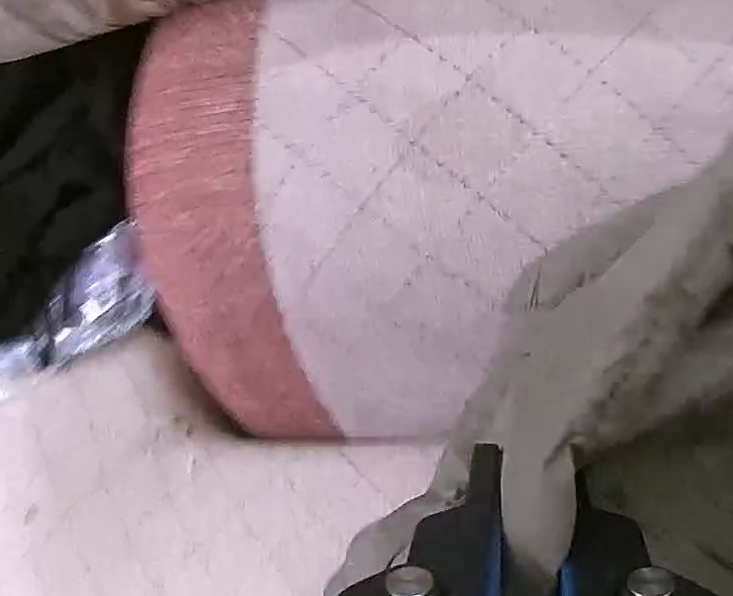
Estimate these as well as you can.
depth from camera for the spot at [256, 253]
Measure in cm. 28.9 centimetres.
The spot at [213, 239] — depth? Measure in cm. 30.0 centimetres.
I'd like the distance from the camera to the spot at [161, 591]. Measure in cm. 28.3 centimetres.
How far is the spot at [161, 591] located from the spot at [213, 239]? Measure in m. 0.183 metres.
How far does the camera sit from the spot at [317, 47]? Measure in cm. 25.2 centimetres.
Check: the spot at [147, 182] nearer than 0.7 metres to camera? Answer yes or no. Yes.
